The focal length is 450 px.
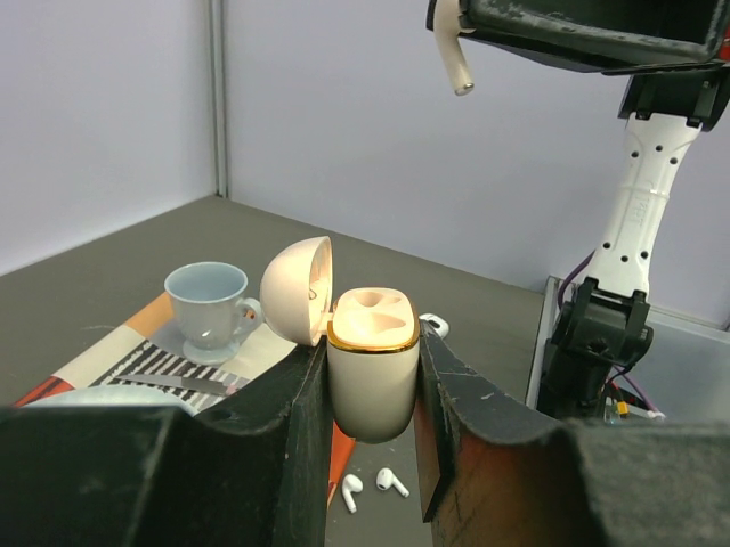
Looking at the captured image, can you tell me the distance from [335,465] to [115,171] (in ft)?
2.12

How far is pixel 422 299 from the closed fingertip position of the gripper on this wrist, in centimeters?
56.0

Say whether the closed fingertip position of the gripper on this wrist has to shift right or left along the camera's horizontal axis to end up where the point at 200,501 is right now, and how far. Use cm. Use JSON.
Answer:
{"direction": "left", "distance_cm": 1.9}

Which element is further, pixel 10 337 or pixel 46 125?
pixel 46 125

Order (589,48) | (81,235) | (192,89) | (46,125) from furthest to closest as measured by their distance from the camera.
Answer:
1. (192,89)
2. (81,235)
3. (46,125)
4. (589,48)

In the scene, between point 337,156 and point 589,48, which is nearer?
point 589,48

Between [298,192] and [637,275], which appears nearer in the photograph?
[637,275]

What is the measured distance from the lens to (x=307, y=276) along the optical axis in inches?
4.01

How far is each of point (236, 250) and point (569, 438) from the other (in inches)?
30.44

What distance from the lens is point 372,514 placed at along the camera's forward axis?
1.254ft

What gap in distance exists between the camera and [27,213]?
0.65 m

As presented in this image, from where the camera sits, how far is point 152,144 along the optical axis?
816 millimetres

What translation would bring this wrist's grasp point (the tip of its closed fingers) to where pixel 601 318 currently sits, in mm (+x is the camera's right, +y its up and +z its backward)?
(232, -26, -298)

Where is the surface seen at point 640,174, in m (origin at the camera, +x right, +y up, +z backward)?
(0.276, 0.102, -0.452)

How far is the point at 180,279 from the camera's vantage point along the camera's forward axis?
0.50 m

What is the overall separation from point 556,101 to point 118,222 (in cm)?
77.1

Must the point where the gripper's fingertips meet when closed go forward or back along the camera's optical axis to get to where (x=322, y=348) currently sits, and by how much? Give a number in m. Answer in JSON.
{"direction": "back", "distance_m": 0.033}

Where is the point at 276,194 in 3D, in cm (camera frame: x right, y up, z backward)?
(-20.5, 17.4, -96.8)

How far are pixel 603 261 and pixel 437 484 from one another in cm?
44.5

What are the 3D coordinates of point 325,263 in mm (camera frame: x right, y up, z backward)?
(-13, 3, -128)

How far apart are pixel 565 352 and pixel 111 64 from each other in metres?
0.78

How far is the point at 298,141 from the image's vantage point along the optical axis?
2.939 ft

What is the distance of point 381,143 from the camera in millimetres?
825

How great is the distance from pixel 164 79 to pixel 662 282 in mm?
933

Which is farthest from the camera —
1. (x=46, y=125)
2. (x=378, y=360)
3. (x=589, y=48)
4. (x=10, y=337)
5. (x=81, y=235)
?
(x=81, y=235)

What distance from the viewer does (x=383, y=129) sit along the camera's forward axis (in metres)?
0.81

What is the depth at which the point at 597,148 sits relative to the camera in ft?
2.27
